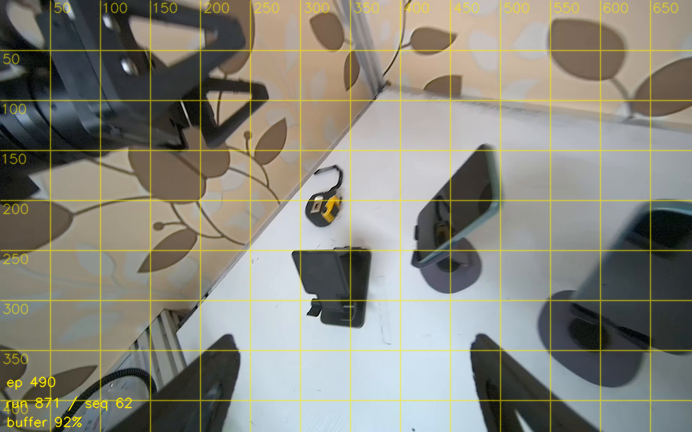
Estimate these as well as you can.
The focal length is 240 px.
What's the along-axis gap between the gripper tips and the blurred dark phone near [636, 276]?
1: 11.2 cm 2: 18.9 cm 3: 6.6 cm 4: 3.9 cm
3
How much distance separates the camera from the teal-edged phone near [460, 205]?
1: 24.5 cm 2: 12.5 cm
1
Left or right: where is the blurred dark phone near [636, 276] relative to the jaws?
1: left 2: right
2
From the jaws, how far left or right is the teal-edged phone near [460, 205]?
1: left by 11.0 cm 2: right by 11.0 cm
2
